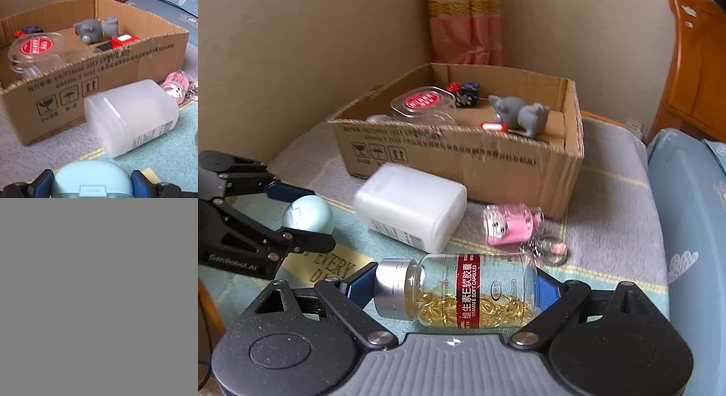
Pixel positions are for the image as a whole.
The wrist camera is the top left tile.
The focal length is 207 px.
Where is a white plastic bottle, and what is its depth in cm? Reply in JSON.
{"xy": [131, 116], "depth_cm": 18.7}
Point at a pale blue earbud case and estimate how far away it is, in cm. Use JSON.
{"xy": [92, 195], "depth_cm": 12.1}
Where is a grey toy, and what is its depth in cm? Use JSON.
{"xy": [95, 29], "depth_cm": 30.5}
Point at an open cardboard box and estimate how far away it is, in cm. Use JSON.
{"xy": [109, 77], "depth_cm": 21.5}
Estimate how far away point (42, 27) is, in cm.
37.2
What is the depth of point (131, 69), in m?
0.226
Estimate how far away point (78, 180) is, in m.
0.129
